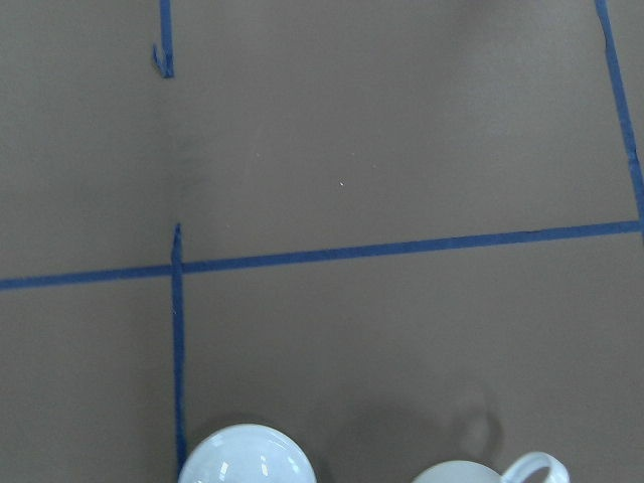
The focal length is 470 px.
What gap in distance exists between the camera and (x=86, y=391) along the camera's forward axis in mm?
398

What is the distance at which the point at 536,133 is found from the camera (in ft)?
1.349

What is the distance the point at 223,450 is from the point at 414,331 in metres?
0.184

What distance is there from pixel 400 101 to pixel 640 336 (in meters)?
0.284

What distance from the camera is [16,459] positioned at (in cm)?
39.3

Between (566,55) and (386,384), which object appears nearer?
(386,384)

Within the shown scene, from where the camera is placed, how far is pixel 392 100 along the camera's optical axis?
1.377ft

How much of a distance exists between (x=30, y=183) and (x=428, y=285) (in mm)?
368

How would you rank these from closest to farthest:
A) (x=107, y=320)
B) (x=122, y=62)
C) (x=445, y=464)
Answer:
1. (x=445, y=464)
2. (x=107, y=320)
3. (x=122, y=62)

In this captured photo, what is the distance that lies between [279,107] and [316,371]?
0.775 ft

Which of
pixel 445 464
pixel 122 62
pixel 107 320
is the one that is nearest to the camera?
pixel 445 464

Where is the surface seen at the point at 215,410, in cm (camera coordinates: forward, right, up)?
(39.2, -8.9, -14.0)

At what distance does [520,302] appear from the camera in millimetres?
393

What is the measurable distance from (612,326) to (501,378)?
0.102 meters

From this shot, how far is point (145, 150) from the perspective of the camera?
0.424m

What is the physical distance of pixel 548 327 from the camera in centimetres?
38.9

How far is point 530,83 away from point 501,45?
4.3cm

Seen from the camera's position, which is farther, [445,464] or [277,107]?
[277,107]

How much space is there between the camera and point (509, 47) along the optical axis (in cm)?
42.3

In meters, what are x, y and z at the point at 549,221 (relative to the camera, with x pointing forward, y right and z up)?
(0.400, 0.195, 0.019)

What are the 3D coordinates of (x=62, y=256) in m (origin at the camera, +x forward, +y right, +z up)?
(0.414, -0.230, -0.011)

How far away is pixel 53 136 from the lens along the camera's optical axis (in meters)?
0.430

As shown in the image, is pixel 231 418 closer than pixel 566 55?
Yes
